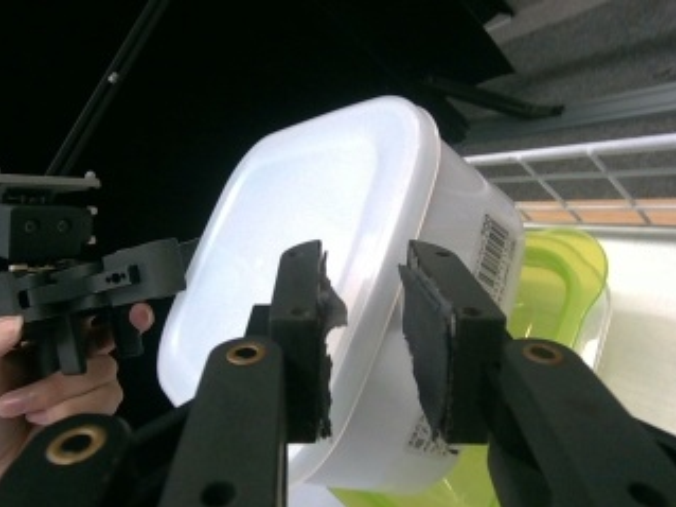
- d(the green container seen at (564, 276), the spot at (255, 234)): 11 cm
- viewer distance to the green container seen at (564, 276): 15 cm
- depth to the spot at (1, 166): 92 cm
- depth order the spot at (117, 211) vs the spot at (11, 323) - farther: the spot at (117, 211)
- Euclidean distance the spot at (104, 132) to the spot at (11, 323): 95 cm
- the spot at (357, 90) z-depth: 139 cm
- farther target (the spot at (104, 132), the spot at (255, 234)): the spot at (104, 132)
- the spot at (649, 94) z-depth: 116 cm
